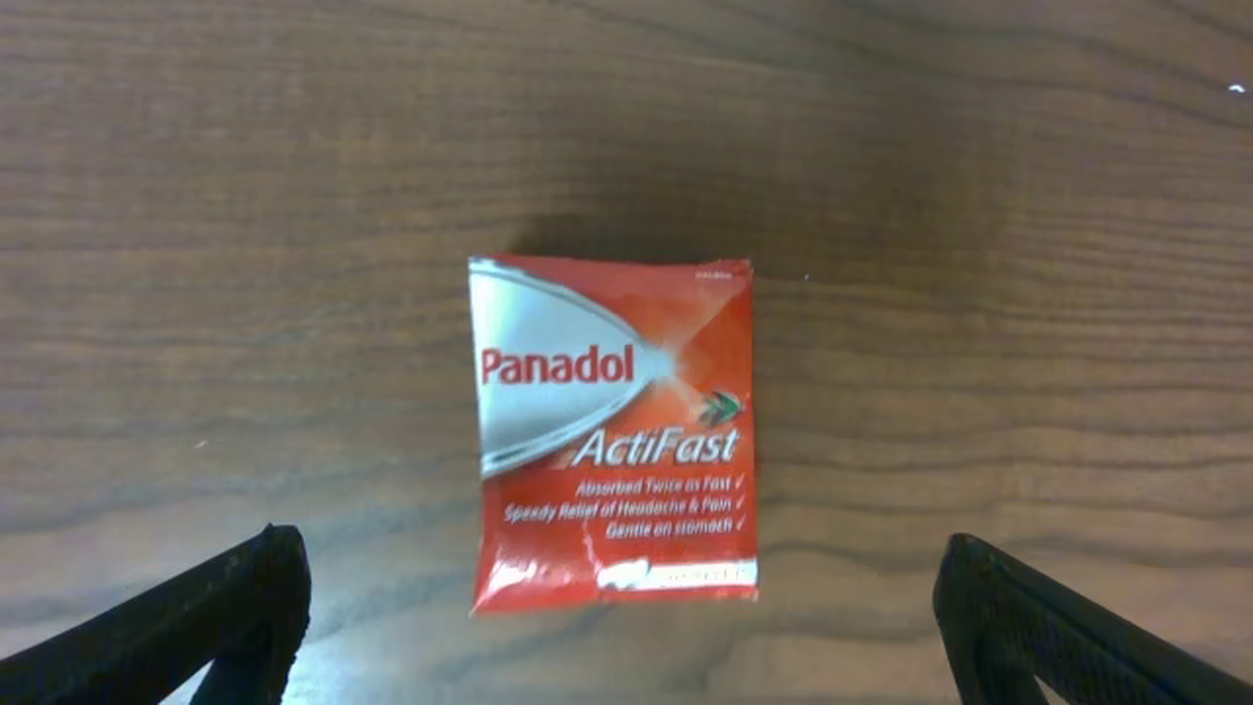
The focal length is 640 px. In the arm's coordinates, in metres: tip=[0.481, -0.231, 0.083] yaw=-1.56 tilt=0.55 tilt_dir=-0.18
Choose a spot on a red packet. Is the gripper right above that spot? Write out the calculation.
Red packet: pixel (611, 341)
Where the gripper would land: (593, 523)
Error right in the picture ≈ 0.003 m
Error up in the picture ≈ 0.043 m
Picture right, in the arm's axes = (cos(yaw), sin(yaw)) = (cos(-1.56), sin(-1.56)) = (0.011, -1.000)
Picture up, in the arm's axes = (-sin(yaw), cos(yaw)) = (1.000, 0.011)
Move = error right × picture right + error up × picture up = 0.003 × (0.011, -1.000) + 0.043 × (1.000, 0.011) = (0.043, -0.003) m
New position = tip + move = (0.481, -0.231) + (0.043, -0.003) = (0.524, -0.234) m
Distance to move = √(0.043² + (-0.003)²) = 0.043 m
Lined up (within 0.02 m)? 0.043 ≥ 0.02, so no
